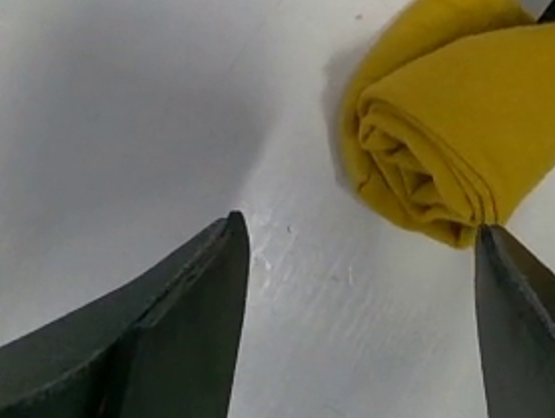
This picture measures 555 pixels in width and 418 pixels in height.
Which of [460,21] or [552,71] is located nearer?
[552,71]

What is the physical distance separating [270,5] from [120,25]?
4.1 cm

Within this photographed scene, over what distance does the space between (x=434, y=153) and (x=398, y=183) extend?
21 millimetres

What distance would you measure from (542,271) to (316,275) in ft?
0.413

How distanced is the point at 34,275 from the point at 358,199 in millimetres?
91

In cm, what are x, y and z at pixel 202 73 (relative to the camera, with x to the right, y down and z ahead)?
(-2.0, -3.7, 21.5)

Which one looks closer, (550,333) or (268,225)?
(550,333)

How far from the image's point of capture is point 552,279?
0.354 ft

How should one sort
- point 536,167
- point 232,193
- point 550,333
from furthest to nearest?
point 232,193 > point 536,167 > point 550,333

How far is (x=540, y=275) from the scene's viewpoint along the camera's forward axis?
0.113m

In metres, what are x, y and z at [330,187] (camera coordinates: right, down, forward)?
(0.016, -0.007, 0.231)

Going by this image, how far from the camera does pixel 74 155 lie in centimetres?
20.8

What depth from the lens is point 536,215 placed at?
256 millimetres

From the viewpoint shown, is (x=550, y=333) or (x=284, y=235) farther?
(x=284, y=235)

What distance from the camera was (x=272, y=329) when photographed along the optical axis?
9.14 inches

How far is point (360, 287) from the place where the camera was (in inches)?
9.41

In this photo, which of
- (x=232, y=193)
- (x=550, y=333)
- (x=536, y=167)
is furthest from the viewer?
(x=232, y=193)

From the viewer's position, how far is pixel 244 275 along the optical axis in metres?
0.150

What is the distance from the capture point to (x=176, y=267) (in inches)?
4.73

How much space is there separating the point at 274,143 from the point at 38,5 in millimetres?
71

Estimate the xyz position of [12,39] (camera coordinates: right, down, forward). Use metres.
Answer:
(-0.064, -0.042, 0.199)

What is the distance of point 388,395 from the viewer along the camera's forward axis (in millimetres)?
248

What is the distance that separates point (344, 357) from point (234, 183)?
6.4 centimetres
